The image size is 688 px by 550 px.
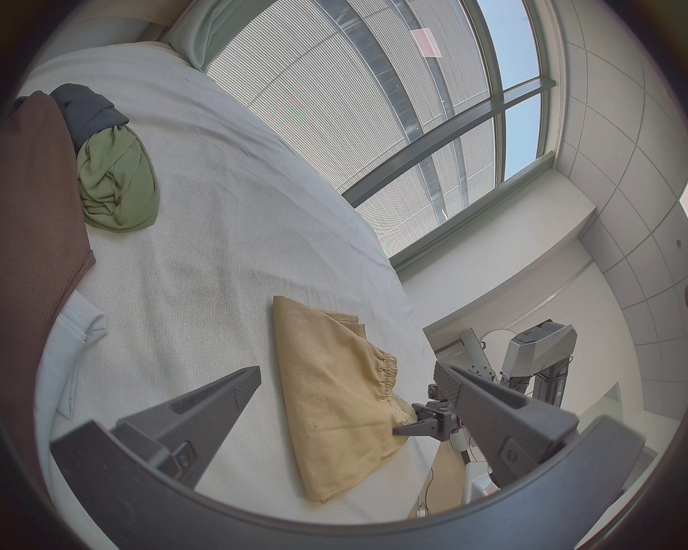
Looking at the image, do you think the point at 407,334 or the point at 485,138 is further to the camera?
the point at 485,138

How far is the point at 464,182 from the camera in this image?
1.59 meters

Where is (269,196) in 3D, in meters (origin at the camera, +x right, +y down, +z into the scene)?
(-0.171, -0.182, 0.389)

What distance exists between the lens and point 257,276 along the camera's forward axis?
0.24 metres

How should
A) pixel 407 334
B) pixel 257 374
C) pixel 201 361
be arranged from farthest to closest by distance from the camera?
pixel 407 334, pixel 201 361, pixel 257 374

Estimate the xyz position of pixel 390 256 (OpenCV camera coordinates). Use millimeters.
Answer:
(540, -221, 2111)

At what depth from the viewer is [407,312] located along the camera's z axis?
0.96 meters

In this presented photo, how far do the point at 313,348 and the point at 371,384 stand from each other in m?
0.13

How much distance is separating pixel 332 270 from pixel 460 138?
1680 millimetres

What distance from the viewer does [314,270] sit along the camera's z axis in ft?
1.26

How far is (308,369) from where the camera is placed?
0.19m

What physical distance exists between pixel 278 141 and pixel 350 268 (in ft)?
2.29

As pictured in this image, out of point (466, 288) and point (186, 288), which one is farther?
point (466, 288)

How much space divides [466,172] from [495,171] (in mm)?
562

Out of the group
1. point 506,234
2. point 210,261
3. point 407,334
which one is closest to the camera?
point 210,261

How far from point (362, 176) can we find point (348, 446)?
157.0 centimetres

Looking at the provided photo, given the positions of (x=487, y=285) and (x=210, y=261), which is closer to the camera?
(x=210, y=261)

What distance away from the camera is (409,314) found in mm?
945

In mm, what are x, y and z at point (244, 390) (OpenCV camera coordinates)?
(-46, 53, 71)

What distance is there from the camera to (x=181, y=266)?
15.8cm

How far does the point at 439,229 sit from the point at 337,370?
6.595 ft

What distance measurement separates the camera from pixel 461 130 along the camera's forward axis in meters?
1.03

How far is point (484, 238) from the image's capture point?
1710 millimetres
